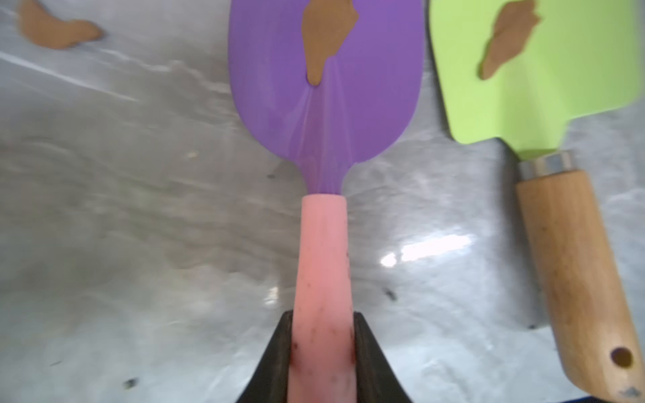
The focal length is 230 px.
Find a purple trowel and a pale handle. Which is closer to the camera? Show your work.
Purple trowel: pixel (299, 129), depth: about 10.2 cm
Pale handle: pixel (323, 353), depth: about 7.1 cm
Compare the depths: 7.1 < 10.2
Closer to the camera: pale handle
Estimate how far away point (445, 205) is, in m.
0.109
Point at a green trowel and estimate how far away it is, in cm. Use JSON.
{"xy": [574, 74], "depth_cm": 9.8}
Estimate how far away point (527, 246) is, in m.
0.110
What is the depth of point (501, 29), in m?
0.097
